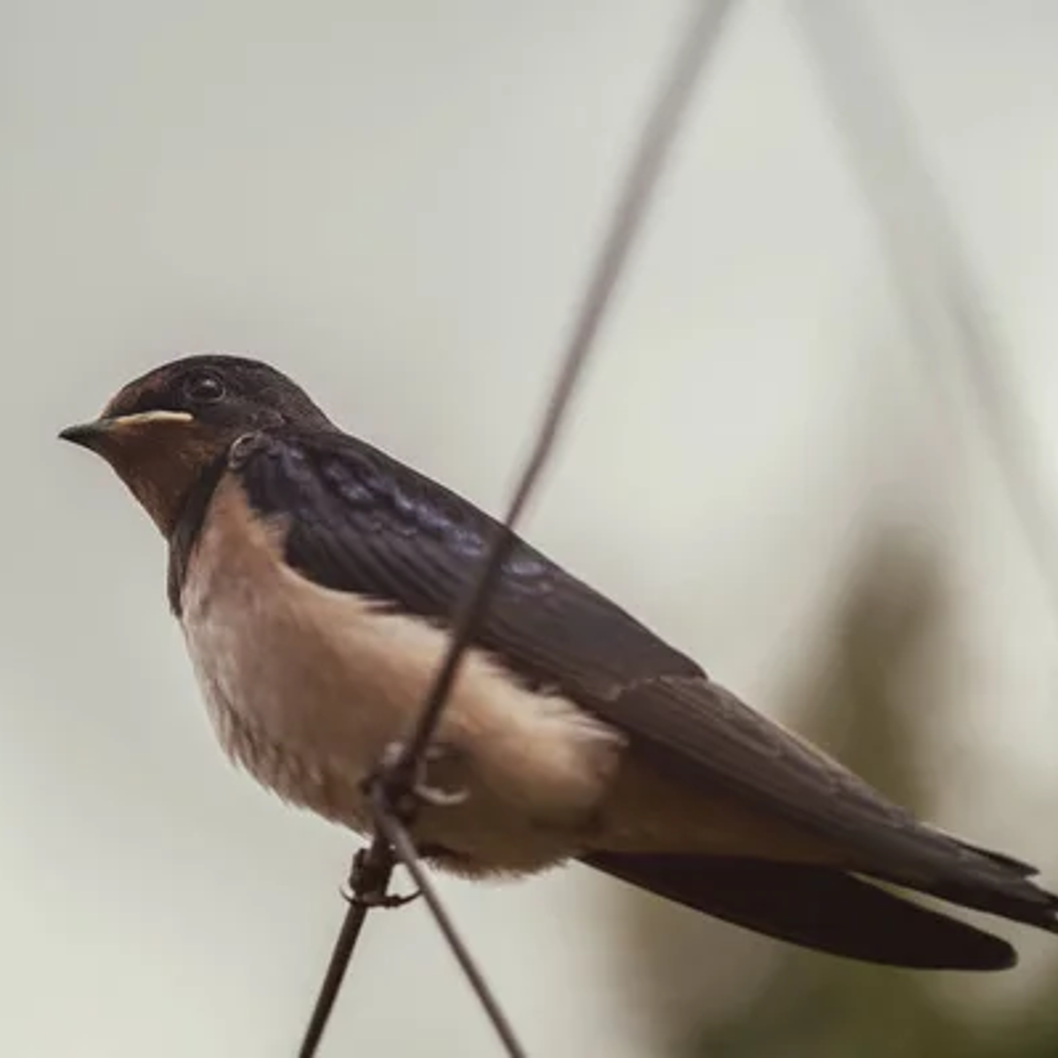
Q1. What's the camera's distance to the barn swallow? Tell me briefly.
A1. Roughly 34.4 cm from the viewpoint.

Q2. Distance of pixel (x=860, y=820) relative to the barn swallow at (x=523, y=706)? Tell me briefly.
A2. About 4.4 cm apart.

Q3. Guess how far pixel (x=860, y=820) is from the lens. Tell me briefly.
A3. Looks like 32.6 cm.

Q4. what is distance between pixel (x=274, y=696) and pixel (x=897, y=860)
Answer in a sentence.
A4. The distance is about 8.0 cm.

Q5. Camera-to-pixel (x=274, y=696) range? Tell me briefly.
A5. Roughly 35.1 cm.

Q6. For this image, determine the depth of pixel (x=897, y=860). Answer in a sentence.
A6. The camera is 32.1 cm from pixel (x=897, y=860).

